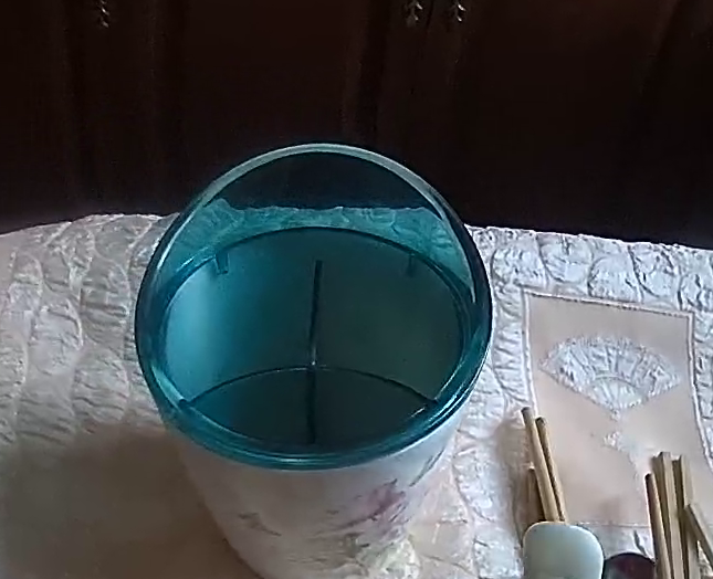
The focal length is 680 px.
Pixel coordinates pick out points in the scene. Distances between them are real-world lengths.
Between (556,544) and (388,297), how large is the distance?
0.532 feet

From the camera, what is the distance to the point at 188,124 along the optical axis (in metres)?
0.909

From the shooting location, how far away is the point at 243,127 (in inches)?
36.22

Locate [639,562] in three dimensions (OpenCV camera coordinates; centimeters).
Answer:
(12.4, 12.1, 26.6)

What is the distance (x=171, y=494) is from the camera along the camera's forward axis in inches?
11.68

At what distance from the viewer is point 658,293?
36.4 centimetres

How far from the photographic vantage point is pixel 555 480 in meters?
0.305

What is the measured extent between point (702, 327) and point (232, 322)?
0.264 m

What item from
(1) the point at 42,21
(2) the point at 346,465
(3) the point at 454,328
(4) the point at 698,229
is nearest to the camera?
(2) the point at 346,465

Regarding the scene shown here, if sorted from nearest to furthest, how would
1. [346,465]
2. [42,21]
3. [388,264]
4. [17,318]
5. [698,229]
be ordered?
[346,465] < [388,264] < [17,318] < [42,21] < [698,229]

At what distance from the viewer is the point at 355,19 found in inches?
32.60

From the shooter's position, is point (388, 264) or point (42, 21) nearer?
point (388, 264)

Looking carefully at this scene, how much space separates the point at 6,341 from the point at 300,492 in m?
0.220

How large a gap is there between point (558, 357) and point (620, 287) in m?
0.055

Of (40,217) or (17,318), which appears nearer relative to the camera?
(17,318)

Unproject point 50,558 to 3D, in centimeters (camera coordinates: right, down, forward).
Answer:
(-14.5, 10.7, 27.0)

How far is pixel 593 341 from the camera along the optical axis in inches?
14.10

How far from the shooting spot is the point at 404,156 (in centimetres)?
96.0

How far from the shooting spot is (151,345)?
216 mm

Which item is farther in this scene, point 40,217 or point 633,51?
point 40,217

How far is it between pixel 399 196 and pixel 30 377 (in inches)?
8.12

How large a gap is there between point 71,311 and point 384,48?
62.6 centimetres

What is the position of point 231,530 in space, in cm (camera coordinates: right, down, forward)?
(-4.9, 8.5, 23.9)
